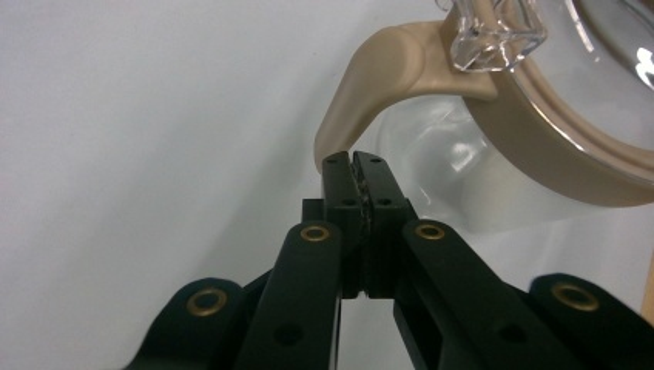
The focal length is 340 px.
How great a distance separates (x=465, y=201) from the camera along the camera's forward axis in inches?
6.46

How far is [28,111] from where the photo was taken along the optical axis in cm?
14.2

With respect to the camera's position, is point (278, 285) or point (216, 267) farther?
point (216, 267)

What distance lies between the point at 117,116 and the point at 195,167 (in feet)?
0.14

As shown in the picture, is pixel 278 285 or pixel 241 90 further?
pixel 241 90

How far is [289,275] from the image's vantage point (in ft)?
0.21

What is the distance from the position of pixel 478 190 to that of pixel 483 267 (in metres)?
0.11

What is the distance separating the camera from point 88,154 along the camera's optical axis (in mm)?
141

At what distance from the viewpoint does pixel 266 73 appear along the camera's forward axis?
6.53 inches

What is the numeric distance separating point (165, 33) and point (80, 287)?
0.12 meters

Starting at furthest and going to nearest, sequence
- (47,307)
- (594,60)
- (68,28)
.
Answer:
(594,60) → (68,28) → (47,307)

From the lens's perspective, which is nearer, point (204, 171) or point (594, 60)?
point (204, 171)

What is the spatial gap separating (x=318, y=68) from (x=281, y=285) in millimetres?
136

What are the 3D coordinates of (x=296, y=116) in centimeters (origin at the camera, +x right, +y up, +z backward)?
(-1.5, 3.3, -16.2)

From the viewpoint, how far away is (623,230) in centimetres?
17.5

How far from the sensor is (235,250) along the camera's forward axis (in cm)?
14.1

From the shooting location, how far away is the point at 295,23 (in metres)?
0.18

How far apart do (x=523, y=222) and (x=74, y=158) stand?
0.685ft

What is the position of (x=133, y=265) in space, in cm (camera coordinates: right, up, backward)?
(-7.7, -3.2, -13.2)

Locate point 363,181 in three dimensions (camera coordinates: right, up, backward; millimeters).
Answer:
(11, 1, -99)

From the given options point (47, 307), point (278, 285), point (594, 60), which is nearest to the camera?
point (278, 285)

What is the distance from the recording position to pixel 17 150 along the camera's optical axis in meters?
0.14

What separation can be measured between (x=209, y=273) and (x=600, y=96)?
0.24 m
